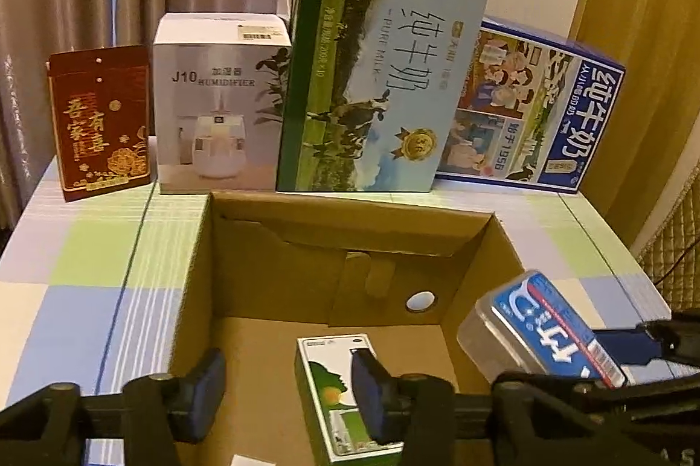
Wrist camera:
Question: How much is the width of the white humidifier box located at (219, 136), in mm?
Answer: Best guess: 56 mm.

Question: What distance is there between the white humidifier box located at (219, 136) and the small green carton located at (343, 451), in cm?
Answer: Just about 33.7 cm.

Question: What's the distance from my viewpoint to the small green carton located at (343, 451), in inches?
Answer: Looks like 9.6 in.

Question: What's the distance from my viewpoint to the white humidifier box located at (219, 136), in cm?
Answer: It's 46.0 cm away.

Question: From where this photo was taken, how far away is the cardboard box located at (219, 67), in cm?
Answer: Close to 41.0 cm.

